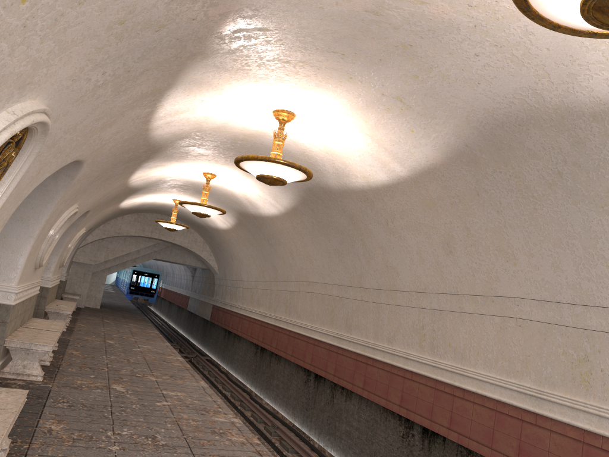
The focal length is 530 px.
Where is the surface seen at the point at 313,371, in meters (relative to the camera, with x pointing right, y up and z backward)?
(0.18, -3.03, -11.16)

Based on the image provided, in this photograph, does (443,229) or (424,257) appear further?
(424,257)

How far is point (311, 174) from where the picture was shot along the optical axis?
6512mm

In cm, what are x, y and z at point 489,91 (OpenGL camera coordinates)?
(165, 122, -471)

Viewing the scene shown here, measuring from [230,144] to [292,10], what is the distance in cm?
473

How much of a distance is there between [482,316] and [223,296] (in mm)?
14496

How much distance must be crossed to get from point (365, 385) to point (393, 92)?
5483 millimetres

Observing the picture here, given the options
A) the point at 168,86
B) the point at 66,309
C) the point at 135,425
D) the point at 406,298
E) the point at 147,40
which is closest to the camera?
the point at 147,40

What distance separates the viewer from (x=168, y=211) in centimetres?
1878

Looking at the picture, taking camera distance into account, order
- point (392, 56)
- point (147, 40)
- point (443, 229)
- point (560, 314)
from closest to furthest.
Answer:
point (147, 40)
point (392, 56)
point (560, 314)
point (443, 229)

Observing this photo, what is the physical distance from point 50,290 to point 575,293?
1194cm

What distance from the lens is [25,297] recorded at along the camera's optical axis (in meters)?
8.29

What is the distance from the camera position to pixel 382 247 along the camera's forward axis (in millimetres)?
8534

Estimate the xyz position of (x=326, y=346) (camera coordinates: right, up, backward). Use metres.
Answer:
(0.45, -2.42, -10.83)

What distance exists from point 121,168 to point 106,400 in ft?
12.4

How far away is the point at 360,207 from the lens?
8486mm

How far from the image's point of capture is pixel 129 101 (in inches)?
197

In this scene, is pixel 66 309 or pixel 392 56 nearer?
pixel 392 56

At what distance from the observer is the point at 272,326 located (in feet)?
46.6

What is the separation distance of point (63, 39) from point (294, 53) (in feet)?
8.26

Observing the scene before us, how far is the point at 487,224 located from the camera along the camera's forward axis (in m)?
6.12

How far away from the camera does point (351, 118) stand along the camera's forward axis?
6.35 meters

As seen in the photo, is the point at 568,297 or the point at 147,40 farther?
the point at 568,297
